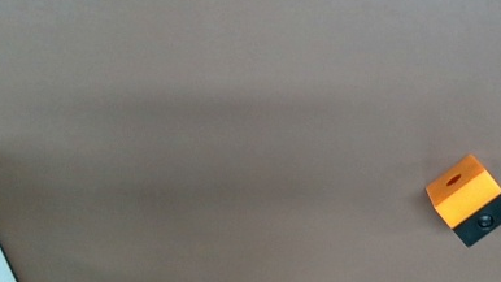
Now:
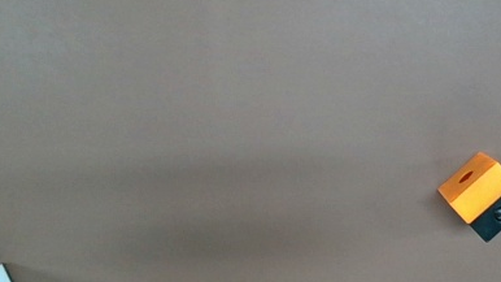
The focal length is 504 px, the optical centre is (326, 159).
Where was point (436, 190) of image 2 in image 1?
[424, 189]
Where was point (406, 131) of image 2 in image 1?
[398, 129]
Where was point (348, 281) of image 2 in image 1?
[331, 271]
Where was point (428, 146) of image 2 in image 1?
[419, 145]
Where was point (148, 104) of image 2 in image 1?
[139, 86]
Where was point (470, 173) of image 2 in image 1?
[458, 176]
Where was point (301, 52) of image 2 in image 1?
[296, 43]
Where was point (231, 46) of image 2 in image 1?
[225, 32]
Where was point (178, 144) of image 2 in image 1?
[168, 128]
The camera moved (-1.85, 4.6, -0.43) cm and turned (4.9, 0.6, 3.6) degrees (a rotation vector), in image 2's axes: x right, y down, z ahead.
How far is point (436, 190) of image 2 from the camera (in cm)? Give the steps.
Same point in image 1: (424, 189)
Lens distortion: small
Corrected for the turn = (424, 189) rotated by (-4.9, -0.6, -3.6) degrees = (422, 226)
Disparity in y = 226 - 190 = 36 px
Pixels from centre = 226 - 159 = 67 px
Depth = (focal length * move down - pixels from centre * move ahead) / disparity = (504 * 4.6 - 67 * (-0.43)) / 36 = (2318.4 - (-28.81)) / 36 = 2347.21 / 36 = 65.2 cm
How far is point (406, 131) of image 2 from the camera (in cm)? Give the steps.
Same point in image 1: (398, 129)
Lens distortion: small
Corrected for the turn = (398, 129) rotated by (-4.9, -0.6, -3.6) degrees = (392, 168)
Disparity in y = 168 - 131 = 37 px
Pixels from centre = 168 - 159 = 9 px
Depth = (focal length * move down - pixels from centre * move ahead) / disparity = (504 * 4.6 - 9 * (-0.43)) / 37 = (2318.4 - (-3.87)) / 37 = 2322.27 / 37 = 62.8 cm
